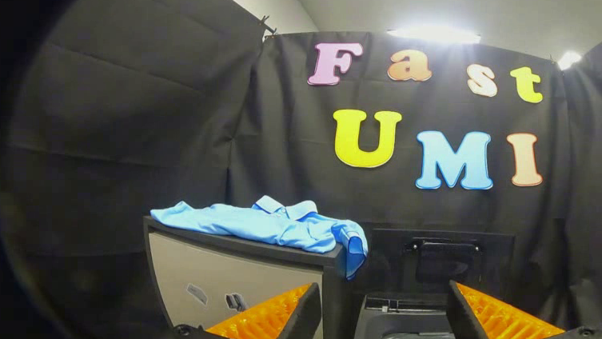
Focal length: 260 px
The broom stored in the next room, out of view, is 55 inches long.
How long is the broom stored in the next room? The broom is 55 inches long.
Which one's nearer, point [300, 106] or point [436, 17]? Point [300, 106] is nearer the lens.
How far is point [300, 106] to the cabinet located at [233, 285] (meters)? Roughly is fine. Straight line: 1.0 m.
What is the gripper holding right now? The gripper isn't holding anything.
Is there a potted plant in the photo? No, there is no potted plant in view.
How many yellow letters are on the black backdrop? Two yellow letters.
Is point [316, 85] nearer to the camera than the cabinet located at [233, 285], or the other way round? The cabinet located at [233, 285] is closest.
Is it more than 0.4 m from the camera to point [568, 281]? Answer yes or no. Yes.
